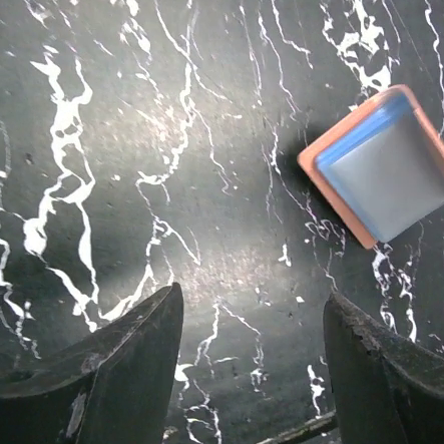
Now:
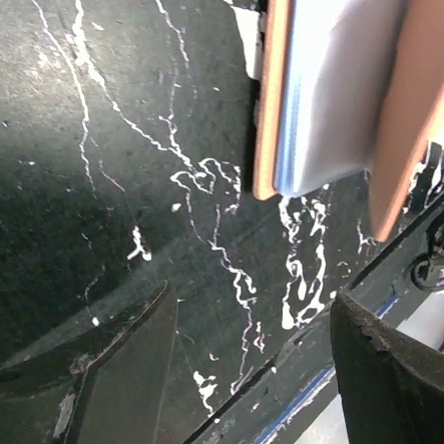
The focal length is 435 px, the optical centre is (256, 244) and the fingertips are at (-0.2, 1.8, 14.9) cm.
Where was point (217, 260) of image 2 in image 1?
[329, 284]
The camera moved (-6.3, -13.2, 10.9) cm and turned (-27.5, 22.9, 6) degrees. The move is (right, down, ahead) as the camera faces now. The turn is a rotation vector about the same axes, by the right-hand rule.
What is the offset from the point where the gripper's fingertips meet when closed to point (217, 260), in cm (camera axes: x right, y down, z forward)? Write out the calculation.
Same point in image 1: (329, 284)
Lens distortion: small
Corrected for the turn = (329, 284) rotated by (27.5, -22.9, -6) degrees = (140, 63)
Parallax in y = 63 - 260 = -197 px
Pixels from centre = 63 - 244 = -181 px
Depth = (focal length * move down - pixels from centre * move ahead) / parallax = (435 * (-13.2) - (-181) * 10.9) / (-197) = (-5742 - (-1972.9)) / (-197) = -3769.1 / (-197) = 19.1 cm
Right of the camera = (x - centre x) * depth / focal length = (217 - 256) * 19.1 / 435 = -1.7 cm
Down from the camera = (y - centre y) * depth / focal length = (260 - 244) * 19.1 / 435 = 0.7 cm
From the fingertips = (right, down, depth) - fingertips = (-1.7, 0.7, 19.1) - (-0.2, 1.8, 14.9) = (-1.5, -1.1, 4.2) cm
Would the fingertips close on that exact spot? no
